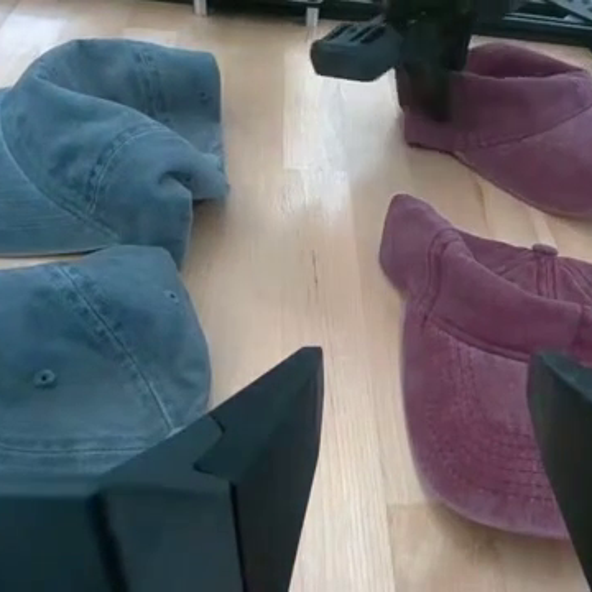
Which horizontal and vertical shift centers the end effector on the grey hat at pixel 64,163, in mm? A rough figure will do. 176 left and 22 up
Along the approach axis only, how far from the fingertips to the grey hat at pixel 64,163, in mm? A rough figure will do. 196
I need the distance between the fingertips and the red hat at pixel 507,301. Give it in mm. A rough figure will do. 162
